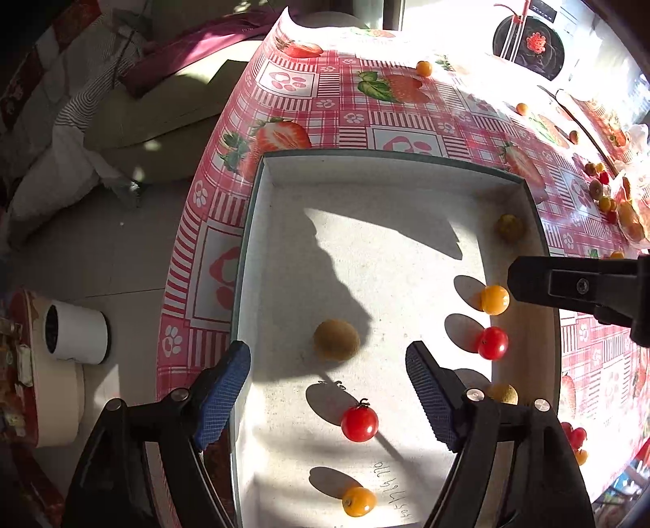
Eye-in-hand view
In image pixel coordinates, with x growing rightward, does the yellow tomato at (x=495, y=299) have a larger x value than the red tomato at (x=360, y=423)?
yes
Switching this landscape shot to portrait by rotating it 90 degrees to the left, is the yellow tomato at (x=495, y=299) above or below the red tomato at (x=360, y=423)?
above
Were the photo printed and hung upside down on a wall, which of the red tomato at (x=360, y=423) or the yellow tomato at (x=495, y=299) would be seen nearer the ceiling?
the red tomato
